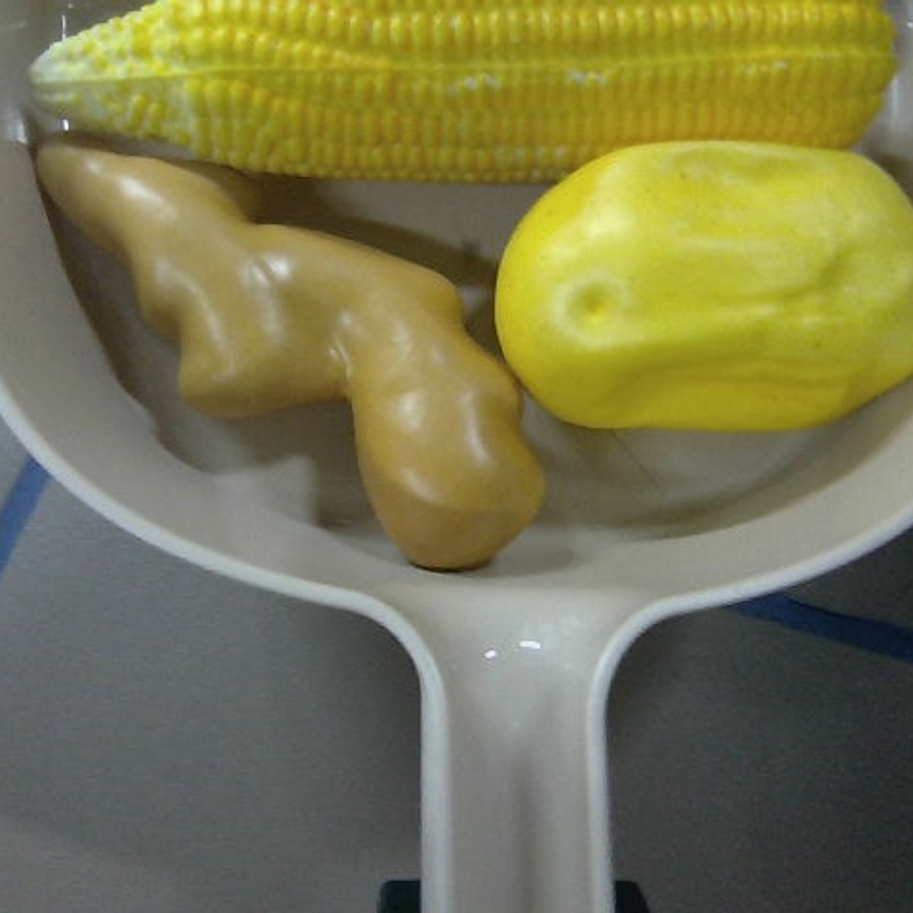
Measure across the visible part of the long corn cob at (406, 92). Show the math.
Real size ≈ 18.0 cm
Opposite edges: (35, 92), (883, 92)
Size in the image = 883 − 35 = 848 px
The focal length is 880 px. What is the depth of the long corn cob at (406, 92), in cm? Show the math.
Depth = focal length × real size / size in the image = 880 × 18.0 / 848 = 18.7 cm
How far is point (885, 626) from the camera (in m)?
0.255
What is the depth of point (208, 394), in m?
0.184
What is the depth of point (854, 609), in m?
0.257
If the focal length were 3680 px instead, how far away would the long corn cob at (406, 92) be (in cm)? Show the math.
Depth = focal length × real size / size in the image = 3680 × 18.0 / 848 = 78.1 cm
